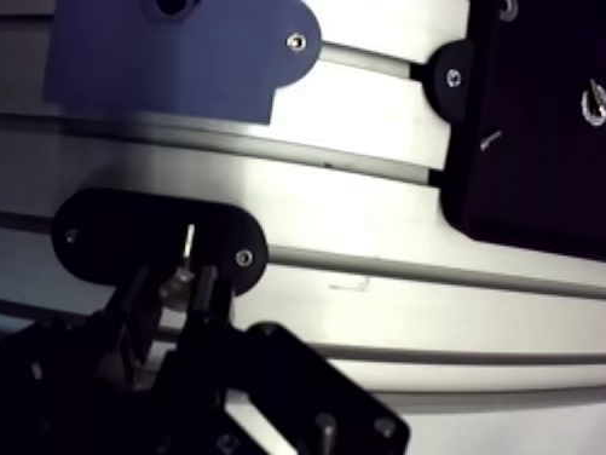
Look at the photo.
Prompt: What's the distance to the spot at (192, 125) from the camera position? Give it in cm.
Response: 20.6 centimetres

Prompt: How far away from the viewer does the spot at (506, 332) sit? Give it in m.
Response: 0.259 metres

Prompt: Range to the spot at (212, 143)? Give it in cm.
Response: 21.1 centimetres

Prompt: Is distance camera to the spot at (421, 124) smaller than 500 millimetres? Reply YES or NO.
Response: YES

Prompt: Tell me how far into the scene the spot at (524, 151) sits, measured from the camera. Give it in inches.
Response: 9.0 inches

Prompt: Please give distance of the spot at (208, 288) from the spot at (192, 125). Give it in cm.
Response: 8.7 centimetres

